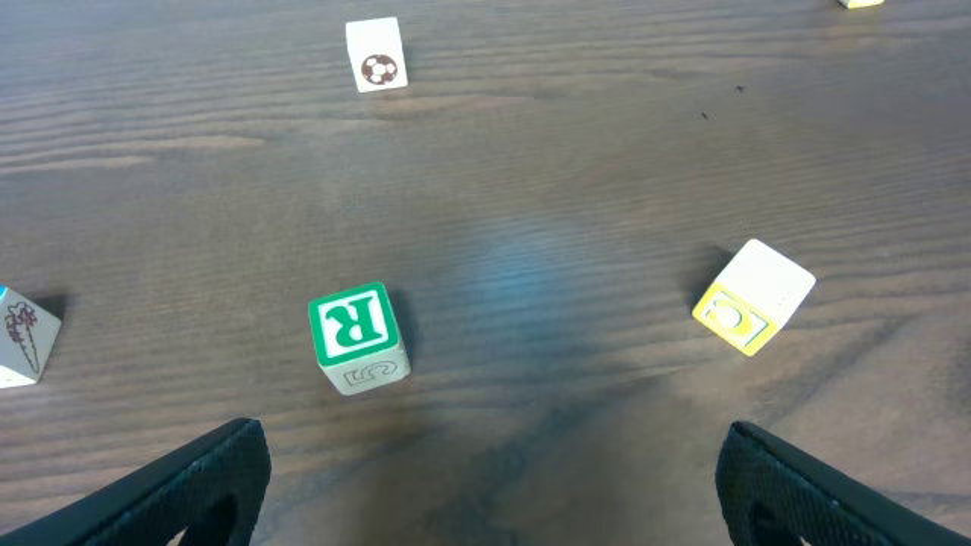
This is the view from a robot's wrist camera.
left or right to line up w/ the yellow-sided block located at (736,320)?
right
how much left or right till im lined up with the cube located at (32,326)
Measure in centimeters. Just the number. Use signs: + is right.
-19.1
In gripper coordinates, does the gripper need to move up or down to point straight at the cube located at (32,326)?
down
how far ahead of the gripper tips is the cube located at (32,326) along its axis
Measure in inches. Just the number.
4.0
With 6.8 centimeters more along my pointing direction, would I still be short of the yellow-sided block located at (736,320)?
yes
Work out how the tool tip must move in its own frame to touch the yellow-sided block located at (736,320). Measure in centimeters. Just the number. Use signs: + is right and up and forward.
(10.1, -3.2, 9.9)
